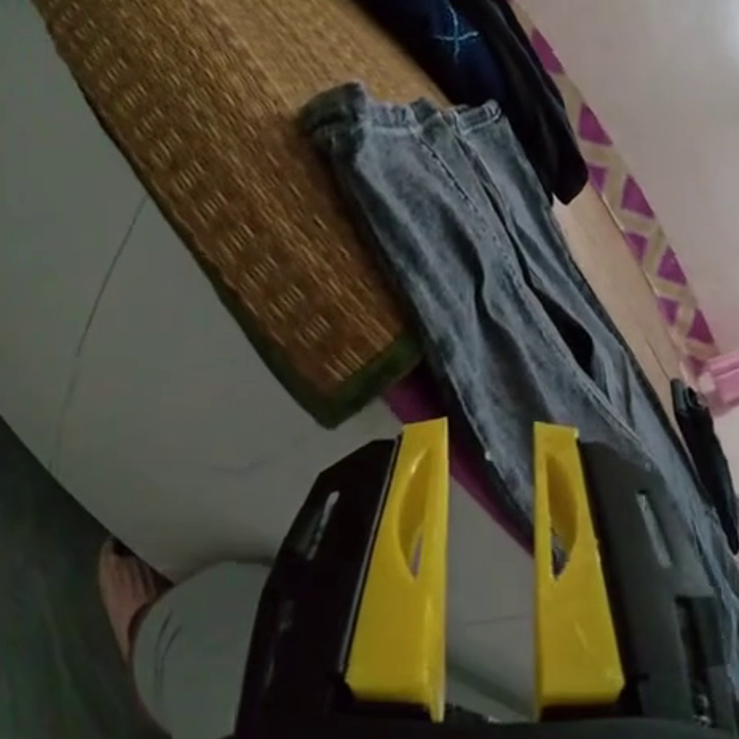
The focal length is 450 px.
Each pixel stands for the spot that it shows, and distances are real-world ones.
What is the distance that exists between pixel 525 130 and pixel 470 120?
3.92 inches

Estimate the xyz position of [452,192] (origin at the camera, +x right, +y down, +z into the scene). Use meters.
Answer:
(0.052, -0.122, 0.295)

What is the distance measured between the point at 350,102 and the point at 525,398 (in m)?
0.204

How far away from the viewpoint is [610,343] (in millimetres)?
570

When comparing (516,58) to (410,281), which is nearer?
(410,281)

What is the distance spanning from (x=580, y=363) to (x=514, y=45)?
37.5 centimetres

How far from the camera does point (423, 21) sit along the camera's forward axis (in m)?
0.395

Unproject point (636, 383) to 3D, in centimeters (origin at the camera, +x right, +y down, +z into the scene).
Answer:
(40.2, 1.5, 60.3)

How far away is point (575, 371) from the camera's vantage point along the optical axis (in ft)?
1.190

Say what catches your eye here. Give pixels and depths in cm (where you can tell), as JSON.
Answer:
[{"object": "dark garment", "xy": [470, 24], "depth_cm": 40.6}, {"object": "woven mat", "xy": [187, 58]}, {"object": "bed", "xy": [11, 171]}, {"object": "grey-white jeans", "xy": [476, 251], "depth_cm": 27.5}]

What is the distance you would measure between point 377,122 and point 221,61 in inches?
3.75

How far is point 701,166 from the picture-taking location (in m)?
1.614

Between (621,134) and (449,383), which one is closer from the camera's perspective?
(449,383)

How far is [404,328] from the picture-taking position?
220 mm

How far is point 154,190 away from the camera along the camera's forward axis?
19.5 centimetres

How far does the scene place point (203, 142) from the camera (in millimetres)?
189

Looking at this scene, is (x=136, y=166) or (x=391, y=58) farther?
(x=391, y=58)

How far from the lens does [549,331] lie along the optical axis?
354 mm
